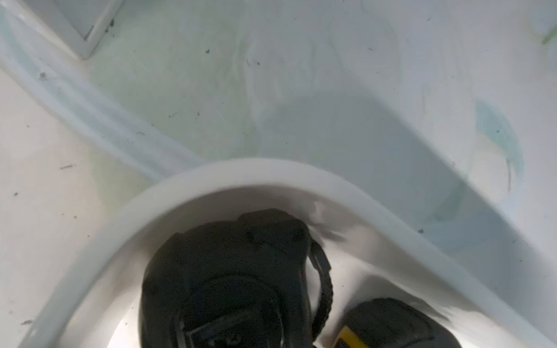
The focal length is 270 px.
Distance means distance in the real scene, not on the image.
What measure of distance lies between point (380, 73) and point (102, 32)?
125 millimetres

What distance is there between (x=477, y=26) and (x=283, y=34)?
0.106 m

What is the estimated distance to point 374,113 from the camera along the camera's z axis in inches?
5.70

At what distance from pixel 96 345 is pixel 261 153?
4.24 inches

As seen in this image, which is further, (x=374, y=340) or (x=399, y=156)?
(x=399, y=156)

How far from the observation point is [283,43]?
129 millimetres

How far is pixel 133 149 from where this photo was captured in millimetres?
110

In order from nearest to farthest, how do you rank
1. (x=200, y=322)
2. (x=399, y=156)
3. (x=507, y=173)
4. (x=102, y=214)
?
1. (x=200, y=322)
2. (x=102, y=214)
3. (x=399, y=156)
4. (x=507, y=173)

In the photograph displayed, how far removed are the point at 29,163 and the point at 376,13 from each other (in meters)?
0.165

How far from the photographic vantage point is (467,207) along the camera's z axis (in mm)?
166

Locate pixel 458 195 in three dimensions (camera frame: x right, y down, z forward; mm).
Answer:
(99, 12, 164)

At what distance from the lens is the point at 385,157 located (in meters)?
0.148

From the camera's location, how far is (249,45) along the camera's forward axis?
12.4 centimetres

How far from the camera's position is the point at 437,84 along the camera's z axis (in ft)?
0.510

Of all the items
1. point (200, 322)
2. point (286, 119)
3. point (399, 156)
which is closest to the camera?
point (200, 322)

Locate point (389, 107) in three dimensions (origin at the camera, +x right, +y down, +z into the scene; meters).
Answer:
(0.054, -0.030, 0.147)

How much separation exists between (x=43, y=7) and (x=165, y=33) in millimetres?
44

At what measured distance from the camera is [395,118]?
0.149 meters

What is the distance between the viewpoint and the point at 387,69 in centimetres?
14.6

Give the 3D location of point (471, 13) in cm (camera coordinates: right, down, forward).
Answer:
(9.6, -7.5, 15.9)

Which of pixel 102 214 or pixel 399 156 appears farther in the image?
pixel 399 156

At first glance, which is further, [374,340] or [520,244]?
[520,244]
